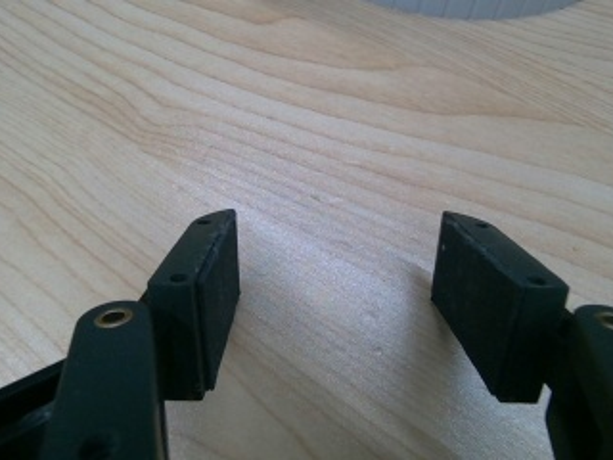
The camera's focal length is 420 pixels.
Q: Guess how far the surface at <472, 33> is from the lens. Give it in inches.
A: 6.4 inches, roughly.
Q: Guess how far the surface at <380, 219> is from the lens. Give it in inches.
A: 4.7 inches, roughly.
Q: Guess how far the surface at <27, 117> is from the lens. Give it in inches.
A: 5.4 inches, roughly.
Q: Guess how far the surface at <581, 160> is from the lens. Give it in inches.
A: 5.2 inches, roughly.
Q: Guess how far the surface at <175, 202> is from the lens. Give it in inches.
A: 4.8 inches, roughly.
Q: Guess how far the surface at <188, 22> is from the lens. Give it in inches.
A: 6.4 inches, roughly.
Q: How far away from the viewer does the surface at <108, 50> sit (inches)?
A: About 6.1 inches.
